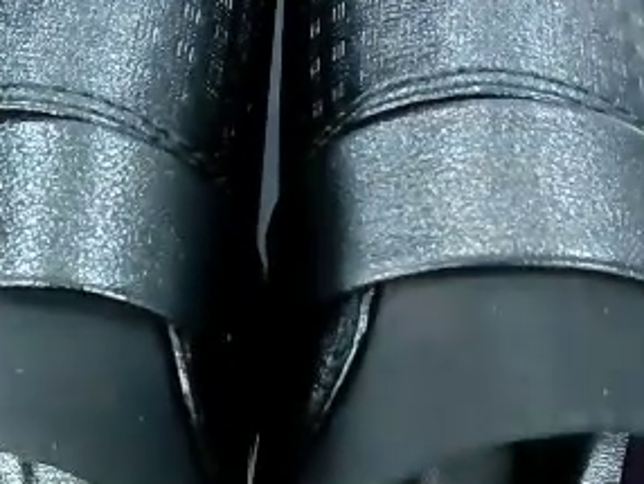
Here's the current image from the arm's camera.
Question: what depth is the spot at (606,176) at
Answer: It's 9.4 centimetres away.

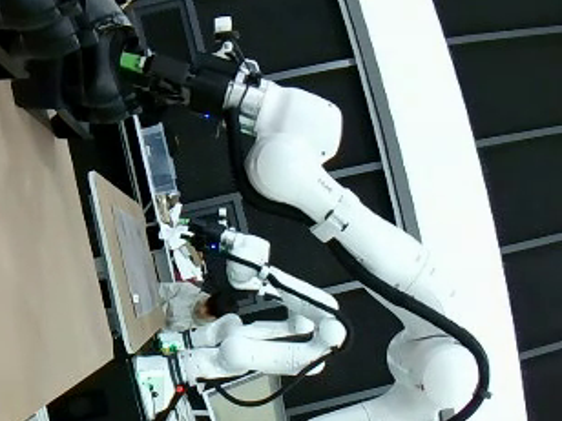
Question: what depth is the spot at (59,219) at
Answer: It's 98.5 centimetres away.

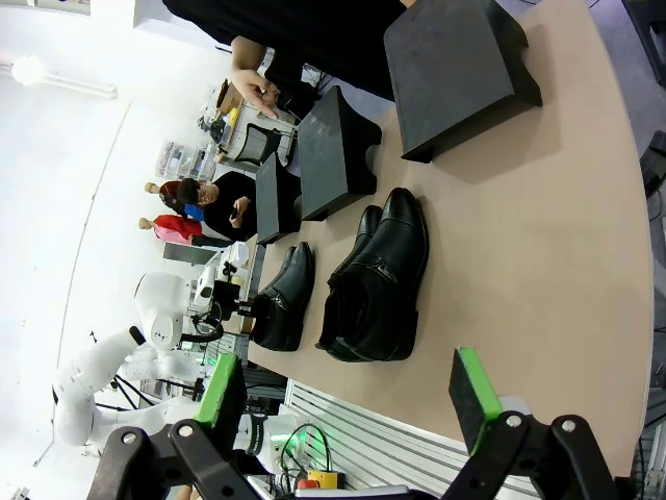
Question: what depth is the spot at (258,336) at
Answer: It's 86.9 centimetres away.

